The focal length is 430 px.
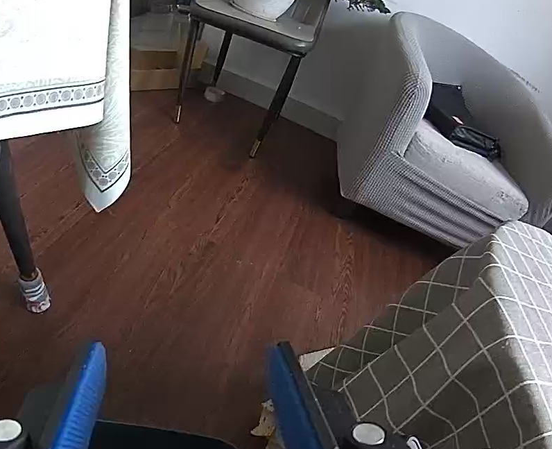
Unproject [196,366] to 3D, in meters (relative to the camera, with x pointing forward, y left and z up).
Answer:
(0.753, 0.142, -0.265)

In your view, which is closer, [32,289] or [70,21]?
[70,21]

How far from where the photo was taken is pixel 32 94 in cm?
34.6

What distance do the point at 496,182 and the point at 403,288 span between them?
43.4 cm

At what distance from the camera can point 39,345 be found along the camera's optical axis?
64.4cm

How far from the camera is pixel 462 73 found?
1.463 metres

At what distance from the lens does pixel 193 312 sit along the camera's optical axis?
84.7 centimetres

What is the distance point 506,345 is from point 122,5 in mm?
481

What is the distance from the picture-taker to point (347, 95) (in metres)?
1.708

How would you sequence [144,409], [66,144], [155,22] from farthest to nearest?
[155,22] → [66,144] → [144,409]

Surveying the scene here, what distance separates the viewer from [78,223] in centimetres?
90.8

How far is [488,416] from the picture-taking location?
0.263m

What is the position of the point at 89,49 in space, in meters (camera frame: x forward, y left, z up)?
(0.374, 0.180, 0.180)

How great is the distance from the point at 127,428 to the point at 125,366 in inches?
14.60

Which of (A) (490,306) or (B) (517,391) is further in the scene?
(A) (490,306)

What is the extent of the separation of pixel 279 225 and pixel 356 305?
0.309 metres

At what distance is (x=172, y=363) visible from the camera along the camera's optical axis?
737mm
